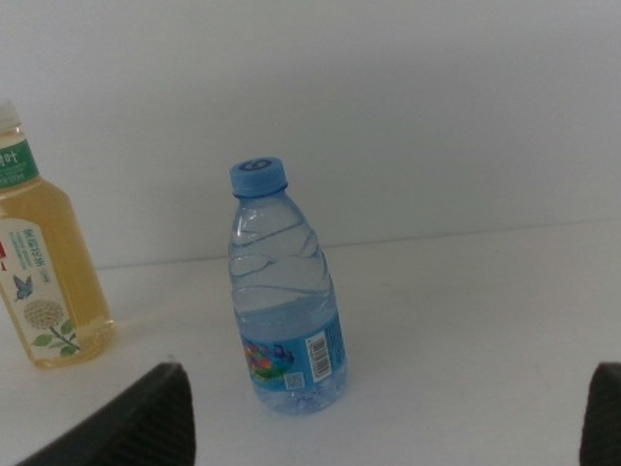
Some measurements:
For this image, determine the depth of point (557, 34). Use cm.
54.4 cm

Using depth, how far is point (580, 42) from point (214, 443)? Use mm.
437 mm

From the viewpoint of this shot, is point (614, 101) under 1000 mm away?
yep

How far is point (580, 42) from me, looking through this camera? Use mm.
543 mm

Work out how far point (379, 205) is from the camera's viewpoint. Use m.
0.640 m

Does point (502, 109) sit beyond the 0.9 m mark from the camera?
nope

